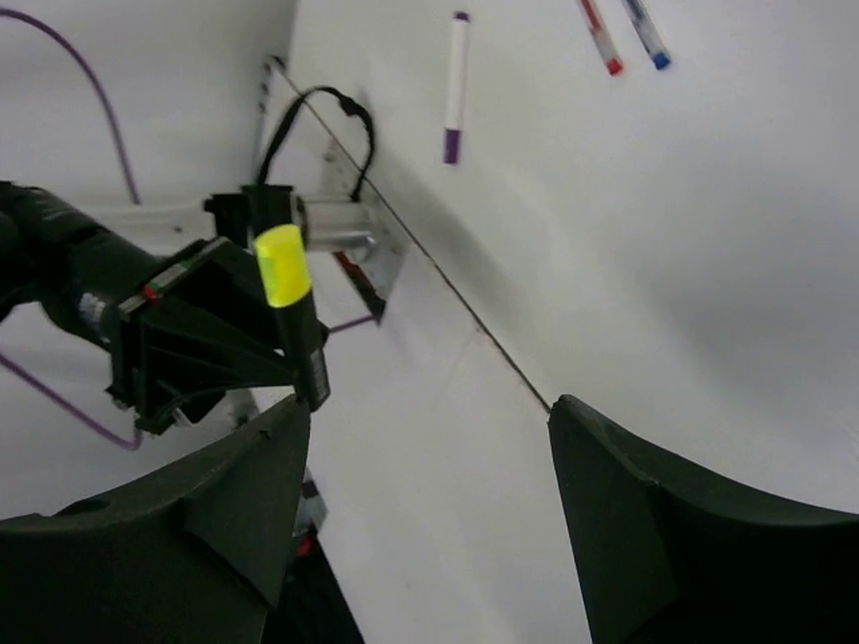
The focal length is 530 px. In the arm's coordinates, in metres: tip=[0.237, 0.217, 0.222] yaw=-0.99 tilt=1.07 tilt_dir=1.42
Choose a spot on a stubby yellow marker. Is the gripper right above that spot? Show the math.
Stubby yellow marker: at (282, 258)
Going straight down, the gripper lands at: (777, 308)
Error right in the image ≈ -0.126 m
Error up in the image ≈ 0.032 m
Image right, in the arm's axes = (cos(yaw), sin(yaw)) = (cos(-0.99), sin(-0.99)) = (0.549, -0.836)
Image up, in the arm's axes = (-sin(yaw), cos(yaw)) = (0.836, 0.549)
Move = error right * image right + error up * image up = -0.126 * (0.549, -0.836) + 0.032 * (0.836, 0.549) = (-0.042, 0.123) m
New position = tip + move = (0.237, 0.217) + (-0.042, 0.123) = (0.195, 0.340) m
Length of the move = sqrt((-0.042)^2 + 0.123^2) = 0.130 m
Lined up (within 0.02 m)? 0.130 >= 0.02, so no
